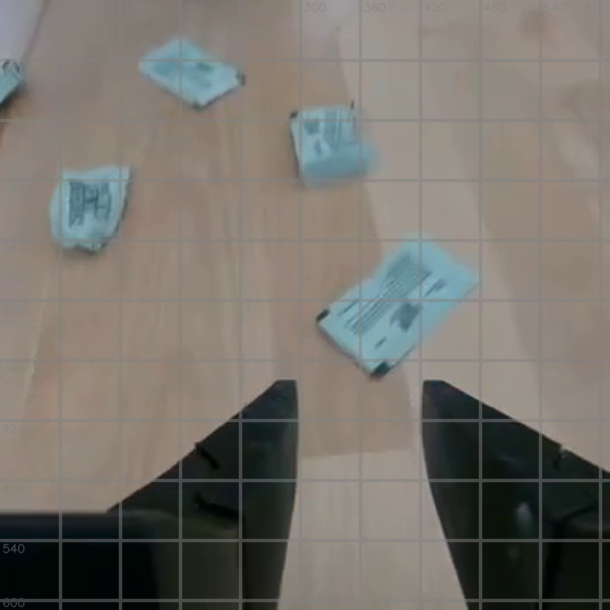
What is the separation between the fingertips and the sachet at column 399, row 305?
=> 11.1 centimeters.
